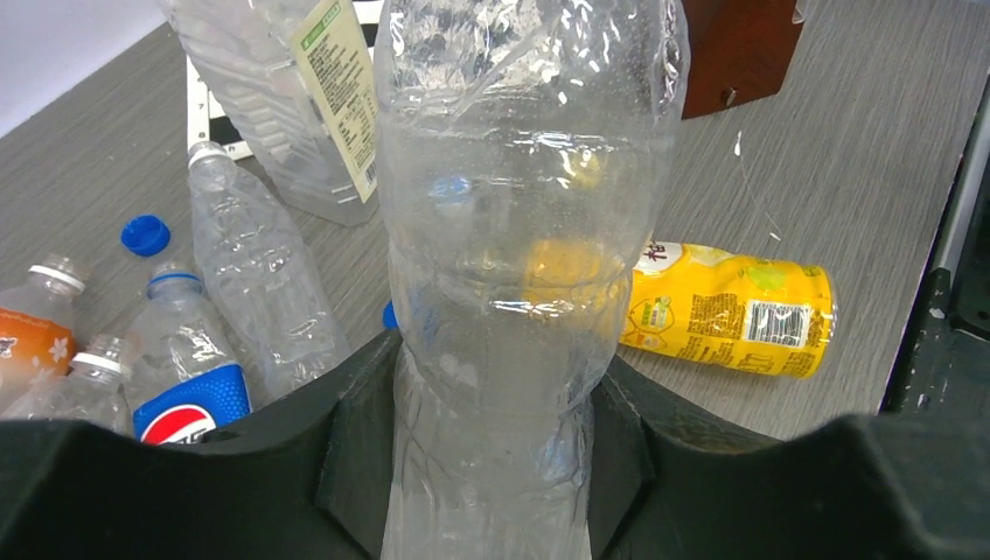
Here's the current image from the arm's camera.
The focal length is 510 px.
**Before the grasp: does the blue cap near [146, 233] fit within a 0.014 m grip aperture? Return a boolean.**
false

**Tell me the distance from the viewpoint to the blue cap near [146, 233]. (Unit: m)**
About 0.381 m from the camera.

